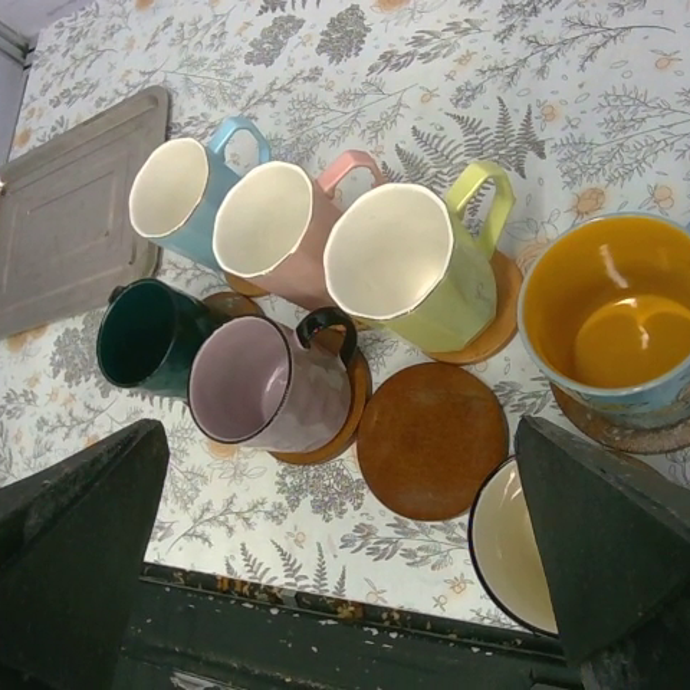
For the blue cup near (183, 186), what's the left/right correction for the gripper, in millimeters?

Left by 122 mm

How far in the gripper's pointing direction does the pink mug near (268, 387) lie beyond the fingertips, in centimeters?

21.3 cm

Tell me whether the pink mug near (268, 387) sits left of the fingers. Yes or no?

Yes

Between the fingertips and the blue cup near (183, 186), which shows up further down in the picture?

The fingertips

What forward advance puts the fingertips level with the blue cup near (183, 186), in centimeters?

32.0 cm

